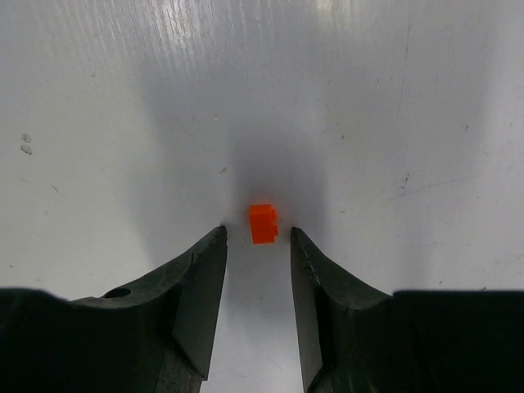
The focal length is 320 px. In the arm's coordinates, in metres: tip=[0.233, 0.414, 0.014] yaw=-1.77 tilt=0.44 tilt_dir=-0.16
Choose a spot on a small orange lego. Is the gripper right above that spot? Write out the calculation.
Small orange lego: at (263, 214)
Going straight down, the gripper lands at: (257, 234)
Gap right in the image ≈ 0.003 m
Gap up in the image ≈ 0.013 m
Image right, in the arm's axes = (cos(yaw), sin(yaw)) = (cos(-1.77), sin(-1.77)) = (-0.198, -0.980)
Image up, in the arm's axes = (-sin(yaw), cos(yaw)) = (0.980, -0.198)
Move = gap right × image right + gap up × image up = 0.003 × (-0.198, -0.980) + 0.013 × (0.980, -0.198) = (0.012, -0.006) m
Goal = tip + move = (0.233, 0.414) + (0.012, -0.006) = (0.245, 0.408) m
Distance to move = √(0.012² + (-0.006)²) = 0.013 m
Lined up (within 0.02 m)? 0.013 < 0.02, so yes
